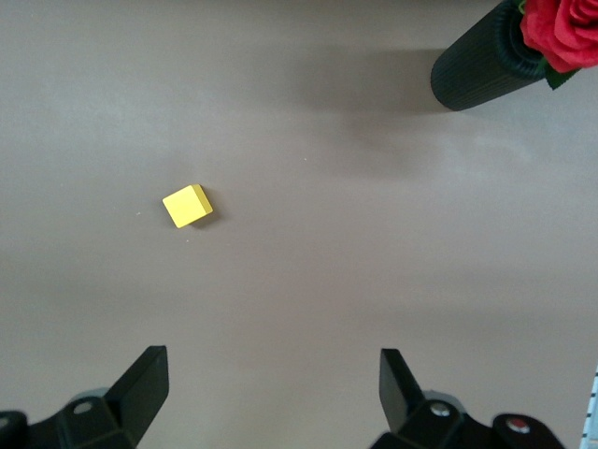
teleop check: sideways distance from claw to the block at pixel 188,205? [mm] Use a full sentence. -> To line the gripper up with the block at pixel 188,205, it needs to move 153 mm to the left.
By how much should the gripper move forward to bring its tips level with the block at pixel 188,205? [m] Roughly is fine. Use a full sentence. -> Ignoring sideways offset, the block at pixel 188,205 is ahead of the fingertips along the gripper's axis by 0.38 m.
